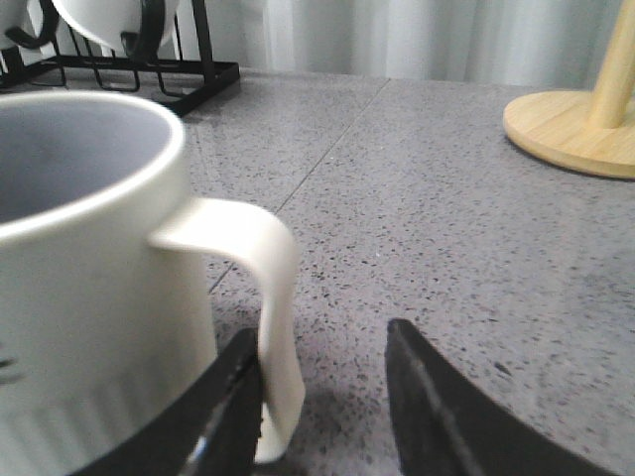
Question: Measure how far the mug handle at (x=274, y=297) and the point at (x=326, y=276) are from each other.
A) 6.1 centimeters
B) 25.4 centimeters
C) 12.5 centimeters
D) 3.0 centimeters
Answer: C) 12.5 centimeters

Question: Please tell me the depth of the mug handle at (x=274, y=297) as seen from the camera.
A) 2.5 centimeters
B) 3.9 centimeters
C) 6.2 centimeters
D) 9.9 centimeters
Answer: D) 9.9 centimeters

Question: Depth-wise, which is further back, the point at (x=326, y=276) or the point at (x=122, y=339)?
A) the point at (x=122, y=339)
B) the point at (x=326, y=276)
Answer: B) the point at (x=326, y=276)

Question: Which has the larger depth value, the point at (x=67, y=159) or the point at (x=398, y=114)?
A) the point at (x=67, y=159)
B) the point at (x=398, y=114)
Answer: B) the point at (x=398, y=114)

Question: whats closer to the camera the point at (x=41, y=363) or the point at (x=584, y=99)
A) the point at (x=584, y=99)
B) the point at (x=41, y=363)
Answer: B) the point at (x=41, y=363)

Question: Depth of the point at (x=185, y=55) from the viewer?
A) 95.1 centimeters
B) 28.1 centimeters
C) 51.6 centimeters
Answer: C) 51.6 centimeters

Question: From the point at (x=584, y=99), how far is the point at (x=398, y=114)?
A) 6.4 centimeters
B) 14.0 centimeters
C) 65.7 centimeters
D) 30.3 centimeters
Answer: B) 14.0 centimeters

